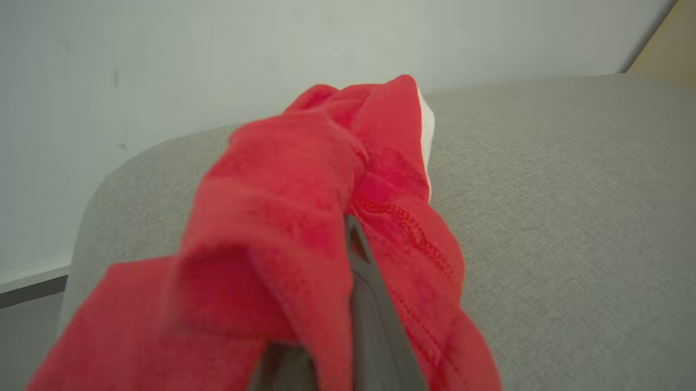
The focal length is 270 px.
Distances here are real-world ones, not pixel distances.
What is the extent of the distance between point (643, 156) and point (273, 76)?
401 mm

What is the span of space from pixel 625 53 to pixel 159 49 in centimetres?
89.6

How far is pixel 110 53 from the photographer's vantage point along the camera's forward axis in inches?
10.11

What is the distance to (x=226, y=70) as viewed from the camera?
310mm

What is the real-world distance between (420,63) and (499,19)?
13.8 centimetres

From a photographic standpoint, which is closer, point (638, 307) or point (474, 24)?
point (638, 307)

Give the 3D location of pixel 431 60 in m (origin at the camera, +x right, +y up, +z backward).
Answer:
(0.127, 0.239, -0.401)

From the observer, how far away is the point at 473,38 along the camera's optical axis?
15.61 inches

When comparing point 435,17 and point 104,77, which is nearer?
point 104,77

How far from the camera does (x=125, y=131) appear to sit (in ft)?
1.03

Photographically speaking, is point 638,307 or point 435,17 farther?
point 435,17

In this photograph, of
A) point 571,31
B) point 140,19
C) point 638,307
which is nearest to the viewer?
point 638,307

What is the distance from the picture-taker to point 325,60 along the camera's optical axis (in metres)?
0.34

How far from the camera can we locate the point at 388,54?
1.213ft

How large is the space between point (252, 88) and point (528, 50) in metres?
0.47

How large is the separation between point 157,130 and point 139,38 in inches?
4.12

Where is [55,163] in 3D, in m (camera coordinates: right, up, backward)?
(-0.359, 0.065, -0.306)

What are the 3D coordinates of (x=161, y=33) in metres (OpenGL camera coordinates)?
(-0.192, 0.188, -0.262)

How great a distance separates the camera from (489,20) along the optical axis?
1.261 ft

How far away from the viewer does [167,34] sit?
26.5 centimetres

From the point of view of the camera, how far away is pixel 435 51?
0.39 m

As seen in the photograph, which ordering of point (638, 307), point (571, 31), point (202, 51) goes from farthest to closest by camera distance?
point (571, 31) → point (202, 51) → point (638, 307)

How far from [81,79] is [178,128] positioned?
101mm
